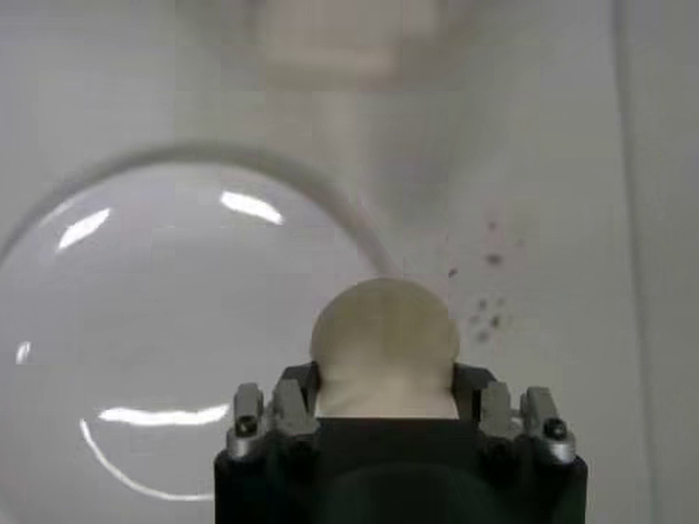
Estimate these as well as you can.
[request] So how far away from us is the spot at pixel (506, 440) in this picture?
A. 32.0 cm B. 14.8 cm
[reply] B. 14.8 cm
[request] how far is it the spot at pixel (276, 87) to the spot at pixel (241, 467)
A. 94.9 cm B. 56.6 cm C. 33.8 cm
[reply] C. 33.8 cm
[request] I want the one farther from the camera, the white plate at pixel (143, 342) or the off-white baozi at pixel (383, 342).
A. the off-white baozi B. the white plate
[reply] B. the white plate
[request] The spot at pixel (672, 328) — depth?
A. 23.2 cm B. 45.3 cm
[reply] B. 45.3 cm
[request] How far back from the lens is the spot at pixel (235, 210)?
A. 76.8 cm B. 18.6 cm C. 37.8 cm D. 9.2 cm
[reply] C. 37.8 cm
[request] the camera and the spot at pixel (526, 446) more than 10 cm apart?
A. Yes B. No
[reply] A. Yes
